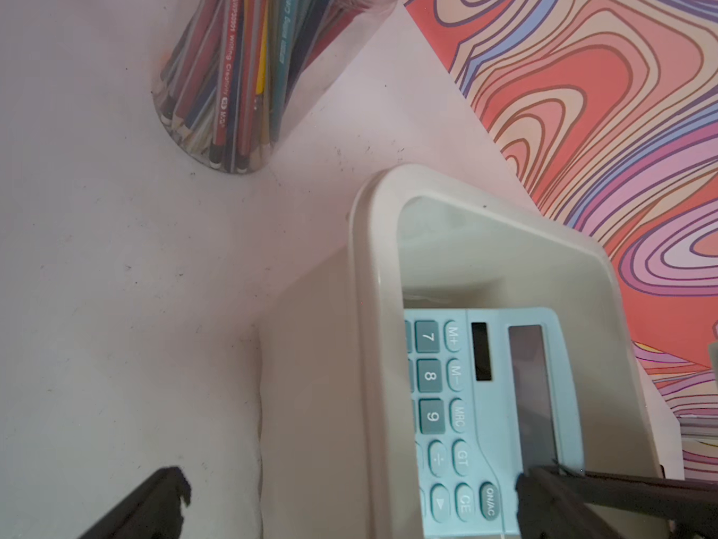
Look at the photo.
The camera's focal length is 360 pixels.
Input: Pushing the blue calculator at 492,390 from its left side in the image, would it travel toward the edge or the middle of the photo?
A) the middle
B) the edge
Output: B
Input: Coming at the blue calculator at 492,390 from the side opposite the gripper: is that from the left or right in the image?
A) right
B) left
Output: A
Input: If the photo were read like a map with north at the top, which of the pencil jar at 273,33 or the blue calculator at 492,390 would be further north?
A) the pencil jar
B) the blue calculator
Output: A
